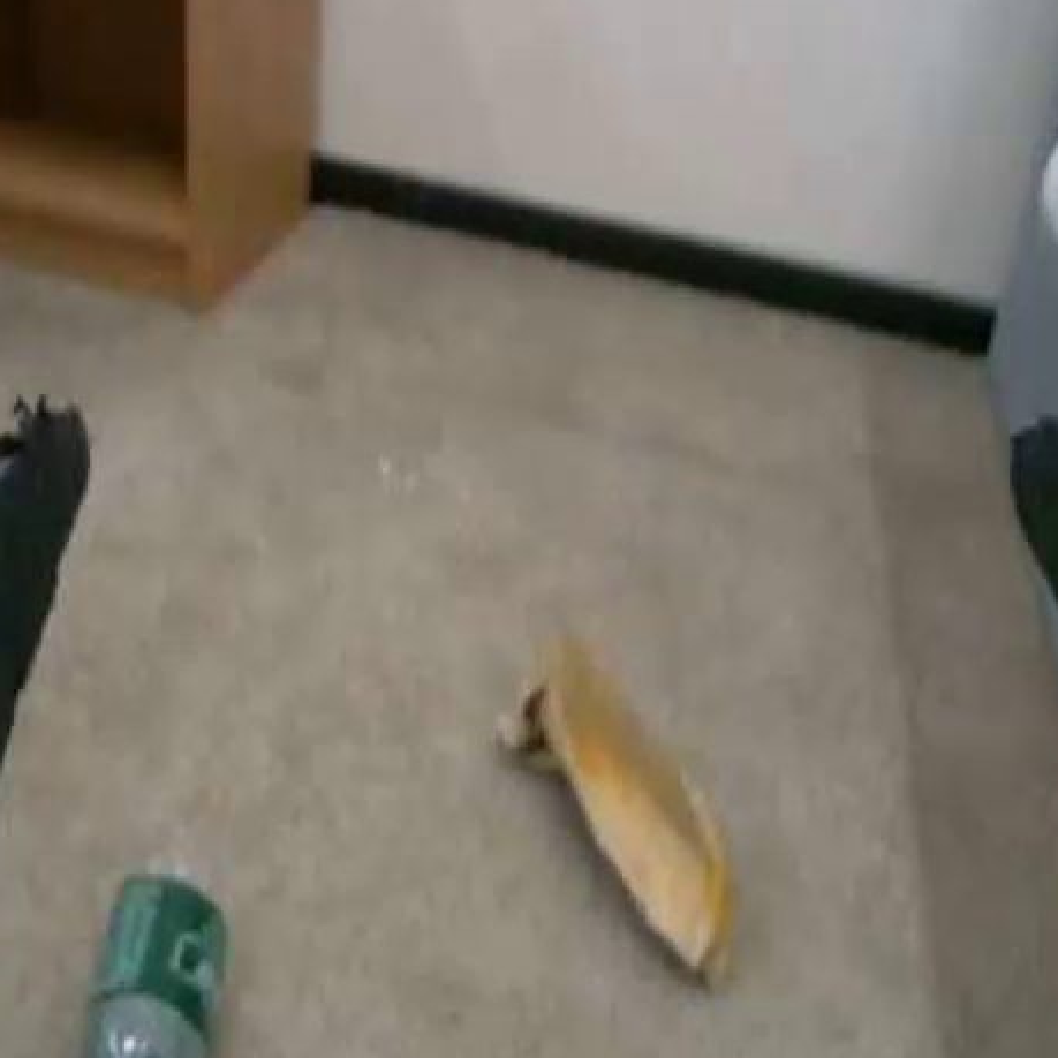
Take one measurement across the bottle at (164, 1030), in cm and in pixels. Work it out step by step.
Real size ≈ 5.3 cm
Edges: (88, 1020), (209, 1037)
Size in pixels = sqrt((209 - 88)^2 + (1037 - 1020)^2) = 122 px
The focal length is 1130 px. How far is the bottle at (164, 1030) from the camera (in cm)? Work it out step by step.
Distance = focal length * real size / size in pixels = 1130 * 5.3 / 122 = 49.1 cm
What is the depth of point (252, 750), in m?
0.70
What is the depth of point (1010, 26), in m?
1.16
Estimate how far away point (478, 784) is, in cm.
69.7
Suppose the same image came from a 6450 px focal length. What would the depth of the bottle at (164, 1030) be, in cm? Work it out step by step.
Distance = focal length * real size / size in pixels = 6450 * 5.3 / 122 = 280.2 cm
